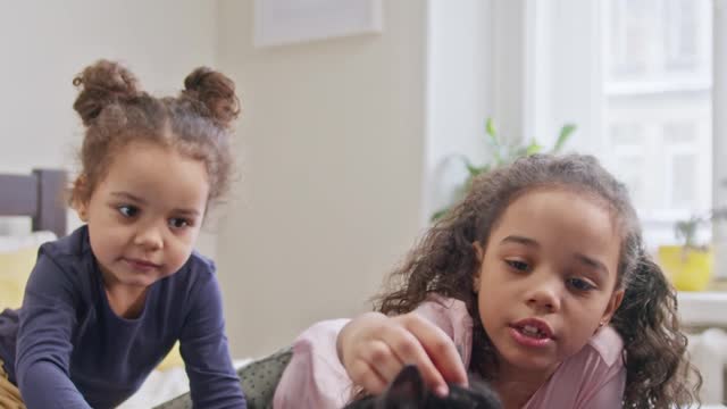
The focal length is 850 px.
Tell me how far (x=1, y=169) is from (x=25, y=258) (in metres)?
0.45

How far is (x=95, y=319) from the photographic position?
1.13 metres

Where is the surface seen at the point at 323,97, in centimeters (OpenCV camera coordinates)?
(-12, -33, 260)

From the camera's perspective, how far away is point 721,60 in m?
2.41

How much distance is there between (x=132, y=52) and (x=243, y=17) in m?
0.46

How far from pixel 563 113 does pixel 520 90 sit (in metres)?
0.17

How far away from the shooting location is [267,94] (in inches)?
106

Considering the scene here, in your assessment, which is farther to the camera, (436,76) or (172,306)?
(436,76)

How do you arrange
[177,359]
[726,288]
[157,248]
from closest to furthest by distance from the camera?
[157,248] → [177,359] → [726,288]

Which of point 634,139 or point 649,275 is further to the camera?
point 634,139

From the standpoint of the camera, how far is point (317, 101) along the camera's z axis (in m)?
2.62

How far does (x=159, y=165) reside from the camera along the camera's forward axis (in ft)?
3.45

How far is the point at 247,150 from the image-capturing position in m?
2.72

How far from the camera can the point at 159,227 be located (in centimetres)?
105

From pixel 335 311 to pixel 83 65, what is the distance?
1.00 metres

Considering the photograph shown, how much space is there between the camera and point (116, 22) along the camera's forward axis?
2365mm

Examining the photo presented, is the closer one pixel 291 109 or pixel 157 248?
pixel 157 248

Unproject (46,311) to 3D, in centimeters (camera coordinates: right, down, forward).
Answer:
(-39, 13, 105)

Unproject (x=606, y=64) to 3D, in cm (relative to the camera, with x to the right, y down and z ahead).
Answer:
(76, -44, 266)

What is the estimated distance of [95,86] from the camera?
3.76 ft

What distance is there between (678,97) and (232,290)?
1.51m

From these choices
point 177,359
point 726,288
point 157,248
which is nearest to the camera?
point 157,248

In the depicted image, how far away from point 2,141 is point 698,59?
1.94 metres
